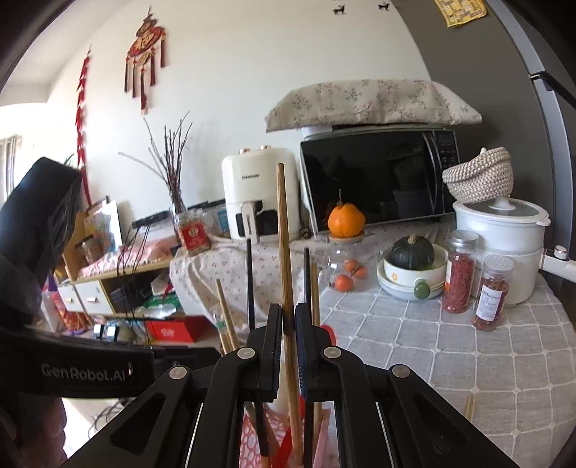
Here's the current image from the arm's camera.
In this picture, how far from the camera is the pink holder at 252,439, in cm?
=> 14.3cm
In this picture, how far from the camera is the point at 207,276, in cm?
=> 65.8cm
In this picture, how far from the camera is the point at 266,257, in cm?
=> 62.5cm
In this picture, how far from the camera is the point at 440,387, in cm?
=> 20.4cm
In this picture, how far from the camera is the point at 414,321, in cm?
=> 34.4cm
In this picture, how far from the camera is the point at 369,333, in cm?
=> 35.1cm
